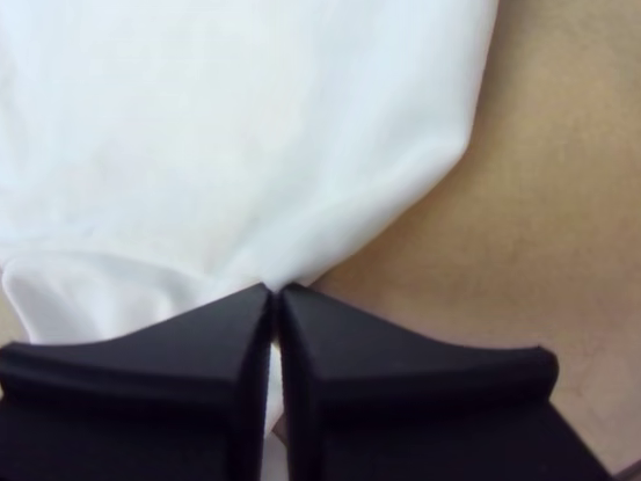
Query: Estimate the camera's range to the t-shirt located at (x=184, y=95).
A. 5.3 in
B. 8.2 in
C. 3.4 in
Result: A. 5.3 in
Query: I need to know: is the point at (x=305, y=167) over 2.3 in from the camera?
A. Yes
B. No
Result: A. Yes
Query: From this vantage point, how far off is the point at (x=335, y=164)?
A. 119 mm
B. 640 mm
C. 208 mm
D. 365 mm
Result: A. 119 mm
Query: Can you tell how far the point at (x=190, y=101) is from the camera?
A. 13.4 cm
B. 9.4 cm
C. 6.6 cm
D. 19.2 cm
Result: A. 13.4 cm
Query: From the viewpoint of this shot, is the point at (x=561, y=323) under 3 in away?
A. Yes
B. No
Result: B. No
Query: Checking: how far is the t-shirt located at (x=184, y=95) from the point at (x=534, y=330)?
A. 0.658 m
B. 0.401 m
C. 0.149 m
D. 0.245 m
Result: C. 0.149 m
